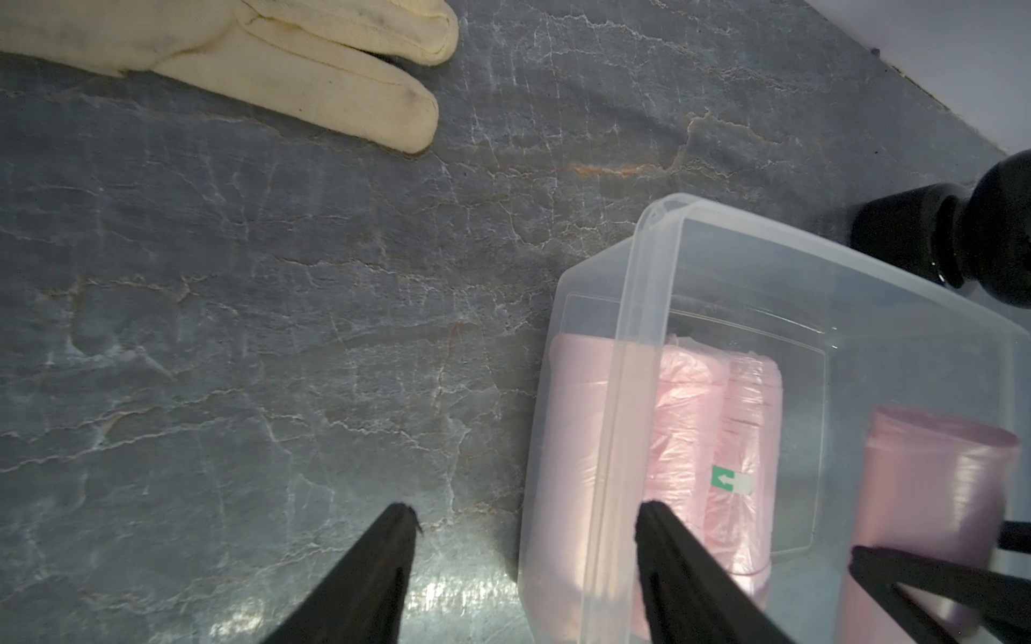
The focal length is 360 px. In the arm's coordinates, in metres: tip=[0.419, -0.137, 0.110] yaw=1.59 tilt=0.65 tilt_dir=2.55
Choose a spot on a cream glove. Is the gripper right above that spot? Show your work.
Cream glove: at (312, 60)
Where the gripper would land: (444, 435)
Gap right in the picture ≈ -0.060 m
Gap up in the picture ≈ 0.157 m
Picture right, in the arm's axes = (cos(yaw), sin(yaw)) = (cos(1.59), sin(1.59)) = (-0.019, 1.000)
Picture up, in the arm's axes = (-sin(yaw), cos(yaw)) = (-1.000, -0.019)
Move = gap right × picture right + gap up × picture up = -0.060 × (-0.019, 1.000) + 0.157 × (-1.000, -0.019) = (-0.156, -0.063) m
Goal = tip + move = (0.419, -0.137) + (-0.156, -0.063) = (0.263, -0.200) m
Distance to move = √((-0.156)² + (-0.063)²) = 0.168 m
Lined up (within 0.02 m)? 0.168 ≥ 0.02, so no
